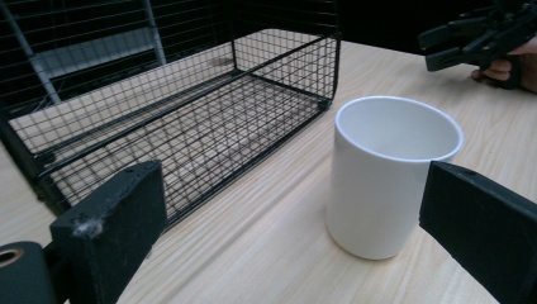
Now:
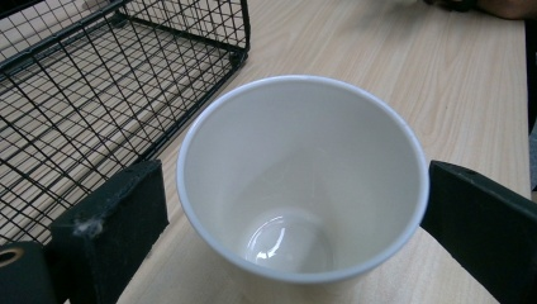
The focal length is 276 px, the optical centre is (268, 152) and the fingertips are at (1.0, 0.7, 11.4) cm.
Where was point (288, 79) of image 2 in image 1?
[374, 98]
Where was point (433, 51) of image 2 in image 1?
[481, 113]
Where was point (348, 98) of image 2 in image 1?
[419, 110]
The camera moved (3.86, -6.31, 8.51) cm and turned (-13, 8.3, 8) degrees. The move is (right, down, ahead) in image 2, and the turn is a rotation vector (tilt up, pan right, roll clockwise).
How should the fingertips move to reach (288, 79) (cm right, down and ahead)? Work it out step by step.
Same point in image 1: (374, 98)
Lens distortion: small
Without the rotation = (374, 98) rotated by (13, -8.3, -8) degrees = (323, 20)
Disparity in y = 20 − 79 = -59 px
Pixels from centre = 20 − 152 = -132 px
Depth = (focal length × move down − pixels from centre × move ahead) / disparity = (276 × (-6.31) − (-132) × 8.51) / (-59) = (-1741.56 − (-1123.32)) / (-59) = -618.24 / (-59) = 10.5 cm
Right of the camera = (x − centre x) × depth / focal length = (288 − 268) × 10.5 / 276 = 0.8 cm
Down from the camera = (y − centre y) × depth / focal length = (79 − 152) × 10.5 / 276 = -2.8 cm
From the fingertips = (right, down, depth) − fingertips = (0.8, -2.8, 10.5) − (1.0, 0.7, 11.4) = (-0.2, -3.5, -0.9) cm
Would closing now pinch that exact spot? no
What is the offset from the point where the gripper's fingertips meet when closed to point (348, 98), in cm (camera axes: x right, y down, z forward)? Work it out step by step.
Same point in image 1: (419, 110)
Lens distortion: small
Without the rotation = (419, 110) rotated by (13, -8.3, -8) degrees = (367, 29)
Disparity in y = 29 − 98 = -69 px
Pixels from centre = 29 − 152 = -123 px
Depth = (focal length × move down − pixels from centre × move ahead) / disparity = (276 × (-6.31) − (-123) × 8.51) / (-69) = (-1741.56 − (-1046.73)) / (-69) = -694.83 / (-69) = 10.1 cm
Right of the camera = (x − centre x) × depth / focal length = (348 − 268) × 10.1 / 276 = 2.9 cm
Down from the camera = (y − centre y) × depth / focal length = (98 − 152) × 10.1 / 276 = -2.0 cm
From the fingertips = (right, down, depth) − fingertips = (2.9, -2.0, 10.1) − (1.0, 0.7, 11.4) = (1.9, -2.7, -1.3) cm
Would closing now pinch that exact spot? no
